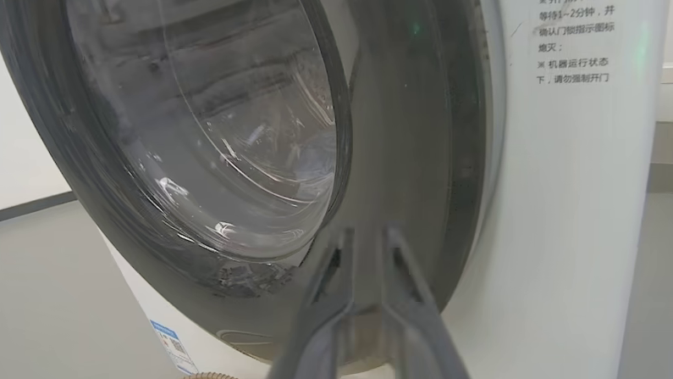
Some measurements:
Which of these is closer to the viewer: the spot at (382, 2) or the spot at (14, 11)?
Between the spot at (382, 2) and the spot at (14, 11), the one more in the foreground is the spot at (382, 2).

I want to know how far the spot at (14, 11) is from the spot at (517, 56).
The 3D distance between the spot at (14, 11) and the spot at (517, 56) comes to 407 mm.

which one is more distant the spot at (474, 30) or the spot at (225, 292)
Seen from the camera, of the spot at (474, 30) and the spot at (225, 292) the further one is the spot at (225, 292).

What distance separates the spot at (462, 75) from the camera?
The distance between the lens and the spot at (462, 75) is 155 mm.

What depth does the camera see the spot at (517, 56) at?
The depth of the spot at (517, 56) is 176 mm.

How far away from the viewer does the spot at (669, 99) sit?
The depth of the spot at (669, 99) is 775 mm.

